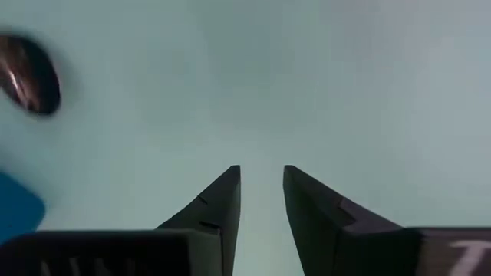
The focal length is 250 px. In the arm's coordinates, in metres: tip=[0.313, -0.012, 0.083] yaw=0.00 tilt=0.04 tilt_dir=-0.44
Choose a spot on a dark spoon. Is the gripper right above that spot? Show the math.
Dark spoon: pixel (29, 84)
Where the gripper would land: (256, 122)
Error right in the image ~ -0.138 m
Error up in the image ~ 0.034 m
Image right, in the arm's axes = (cos(yaw), sin(yaw)) = (cos(0.00), sin(0.00)) = (1.000, 0.000)
Image up, in the arm's axes = (-sin(yaw), cos(yaw)) = (0.000, 1.000)
Move = error right * image right + error up * image up = -0.138 * (1.000, 0.000) + 0.034 * (0.000, 1.000) = (-0.138, 0.034) m
New position = tip + move = (0.313, -0.012) + (-0.138, 0.034) = (0.175, 0.022) m
Distance to move = sqrt((-0.138)**2 + 0.034**2) = 0.142 m
Lined up (within 0.02 m)? 0.142 >= 0.02, so no
